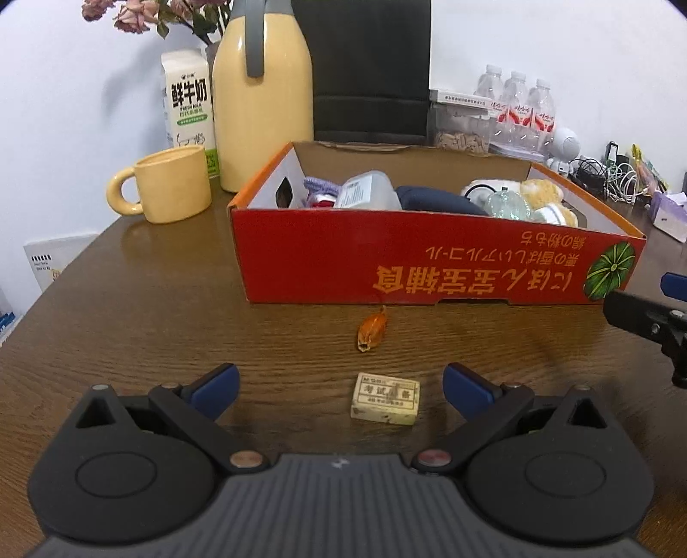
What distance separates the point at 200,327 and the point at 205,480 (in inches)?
6.30

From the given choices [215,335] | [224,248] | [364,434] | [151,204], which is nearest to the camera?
[364,434]

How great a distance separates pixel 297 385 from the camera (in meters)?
0.162

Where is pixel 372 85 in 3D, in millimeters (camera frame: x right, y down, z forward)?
(51, -324, 443)

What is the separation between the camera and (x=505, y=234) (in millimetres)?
175

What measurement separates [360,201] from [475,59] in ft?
1.853

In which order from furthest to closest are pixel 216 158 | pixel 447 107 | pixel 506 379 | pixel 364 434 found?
pixel 216 158 → pixel 447 107 → pixel 506 379 → pixel 364 434

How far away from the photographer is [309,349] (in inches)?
7.18

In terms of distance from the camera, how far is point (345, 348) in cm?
18.3

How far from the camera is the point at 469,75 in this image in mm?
509

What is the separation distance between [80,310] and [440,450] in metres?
0.281

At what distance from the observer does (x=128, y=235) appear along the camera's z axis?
1.030 ft

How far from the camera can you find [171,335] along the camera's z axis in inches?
7.41

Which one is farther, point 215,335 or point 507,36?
point 507,36

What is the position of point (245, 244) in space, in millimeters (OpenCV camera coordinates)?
(-57, -25, 185)

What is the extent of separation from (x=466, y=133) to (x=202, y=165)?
41.7cm

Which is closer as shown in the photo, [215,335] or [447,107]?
[215,335]

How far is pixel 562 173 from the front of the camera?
1.866 feet

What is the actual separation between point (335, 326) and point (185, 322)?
102 millimetres

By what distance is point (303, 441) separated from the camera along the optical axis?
5.30 inches

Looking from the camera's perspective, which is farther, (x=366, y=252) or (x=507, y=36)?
(x=507, y=36)

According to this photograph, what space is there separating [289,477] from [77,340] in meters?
0.223

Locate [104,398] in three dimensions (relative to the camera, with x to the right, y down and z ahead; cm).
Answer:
(-7.0, 3.3, 7.2)
